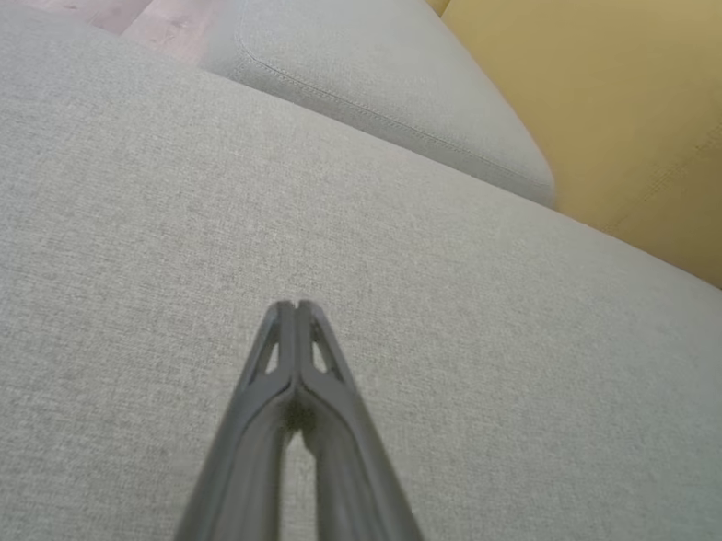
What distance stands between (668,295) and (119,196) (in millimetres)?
495

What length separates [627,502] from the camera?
24.5 centimetres

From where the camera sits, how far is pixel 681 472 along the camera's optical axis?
0.282 metres

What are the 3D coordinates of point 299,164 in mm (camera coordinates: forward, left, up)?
(316, 44, 75)

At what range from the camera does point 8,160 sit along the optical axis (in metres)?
0.197

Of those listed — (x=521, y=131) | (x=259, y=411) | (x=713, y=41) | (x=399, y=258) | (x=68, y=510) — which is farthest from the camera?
(x=521, y=131)

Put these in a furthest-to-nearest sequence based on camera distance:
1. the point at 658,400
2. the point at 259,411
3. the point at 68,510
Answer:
the point at 658,400, the point at 68,510, the point at 259,411

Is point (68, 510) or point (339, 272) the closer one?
point (68, 510)

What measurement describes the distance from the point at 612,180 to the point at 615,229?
7.4 cm

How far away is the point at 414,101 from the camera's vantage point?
638mm

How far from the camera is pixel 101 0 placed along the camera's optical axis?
3.920ft

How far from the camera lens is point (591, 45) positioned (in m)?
0.853

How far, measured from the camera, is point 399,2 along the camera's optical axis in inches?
42.31

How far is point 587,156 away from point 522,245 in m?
0.479

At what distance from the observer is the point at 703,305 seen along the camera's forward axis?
0.520 metres

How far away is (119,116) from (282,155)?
109 mm

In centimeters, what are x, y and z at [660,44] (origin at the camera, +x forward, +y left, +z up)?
(72.5, -44.4, 33.8)

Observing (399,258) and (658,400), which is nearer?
(399,258)

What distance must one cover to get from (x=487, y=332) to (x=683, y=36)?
681 mm

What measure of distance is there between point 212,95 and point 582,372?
1.071ft

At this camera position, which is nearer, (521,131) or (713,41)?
(713,41)

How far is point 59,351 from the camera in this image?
151mm

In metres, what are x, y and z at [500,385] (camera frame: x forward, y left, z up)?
(0.253, -0.074, -0.062)
